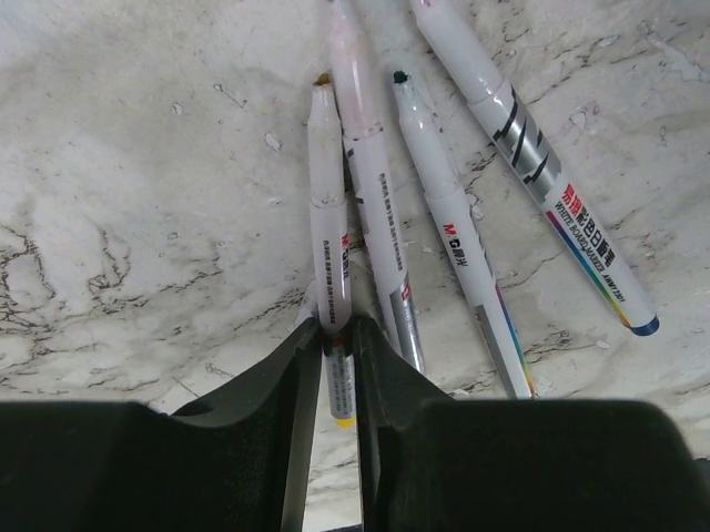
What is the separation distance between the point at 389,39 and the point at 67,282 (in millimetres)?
122

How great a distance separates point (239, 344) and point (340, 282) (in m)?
0.05

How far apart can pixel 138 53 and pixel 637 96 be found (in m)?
0.12

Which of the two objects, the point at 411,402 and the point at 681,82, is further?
the point at 681,82

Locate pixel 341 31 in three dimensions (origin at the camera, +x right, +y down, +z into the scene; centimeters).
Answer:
(-0.4, -5.1, 9.1)

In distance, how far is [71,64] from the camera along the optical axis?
0.10 metres

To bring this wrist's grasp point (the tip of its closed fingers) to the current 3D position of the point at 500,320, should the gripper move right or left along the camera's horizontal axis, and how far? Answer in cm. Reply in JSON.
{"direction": "right", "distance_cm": 5.1}

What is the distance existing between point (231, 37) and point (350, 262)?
0.220 feet

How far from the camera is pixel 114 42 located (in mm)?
95

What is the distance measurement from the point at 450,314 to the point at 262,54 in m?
0.10

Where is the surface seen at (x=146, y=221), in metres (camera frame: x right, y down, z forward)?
(-0.061, -0.015, 0.124)

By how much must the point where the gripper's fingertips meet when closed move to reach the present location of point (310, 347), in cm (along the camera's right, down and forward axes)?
(-0.6, 0.2, -3.3)

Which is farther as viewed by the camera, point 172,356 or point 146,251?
point 172,356

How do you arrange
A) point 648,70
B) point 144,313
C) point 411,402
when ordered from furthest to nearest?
point 144,313 → point 648,70 → point 411,402

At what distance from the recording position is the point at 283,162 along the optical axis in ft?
0.37

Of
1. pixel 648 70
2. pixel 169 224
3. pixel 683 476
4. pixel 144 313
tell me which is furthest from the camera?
pixel 144 313

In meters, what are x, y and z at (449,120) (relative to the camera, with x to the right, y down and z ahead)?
(0.022, -0.037, 0.106)

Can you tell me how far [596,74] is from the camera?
9.9 centimetres

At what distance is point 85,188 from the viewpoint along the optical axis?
0.12 m

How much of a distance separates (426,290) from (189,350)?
89 mm

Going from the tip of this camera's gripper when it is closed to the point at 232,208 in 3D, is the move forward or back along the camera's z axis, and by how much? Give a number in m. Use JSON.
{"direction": "back", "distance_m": 0.028}

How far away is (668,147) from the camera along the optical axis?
0.361 ft

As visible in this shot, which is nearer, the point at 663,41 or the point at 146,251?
the point at 663,41

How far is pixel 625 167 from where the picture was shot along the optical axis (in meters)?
0.11

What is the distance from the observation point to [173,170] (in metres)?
0.11

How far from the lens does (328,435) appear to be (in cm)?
19.3

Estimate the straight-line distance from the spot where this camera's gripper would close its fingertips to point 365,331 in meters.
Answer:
0.03
